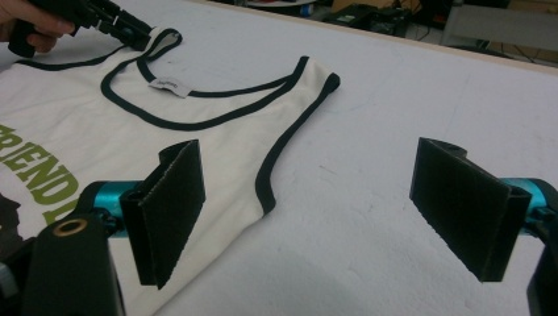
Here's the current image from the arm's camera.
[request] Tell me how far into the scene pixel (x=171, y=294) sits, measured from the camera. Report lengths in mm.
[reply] Roughly 135 millimeters.
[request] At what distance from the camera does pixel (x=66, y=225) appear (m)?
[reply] Maybe 0.062 meters.
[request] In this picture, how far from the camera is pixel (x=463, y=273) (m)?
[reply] Around 0.142 meters.
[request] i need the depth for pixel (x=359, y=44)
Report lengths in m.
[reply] Depth: 0.371 meters.
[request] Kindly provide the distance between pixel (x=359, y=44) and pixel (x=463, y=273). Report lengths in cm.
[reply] Close to 30.8 centimeters.
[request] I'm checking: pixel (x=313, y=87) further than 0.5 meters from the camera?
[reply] No.
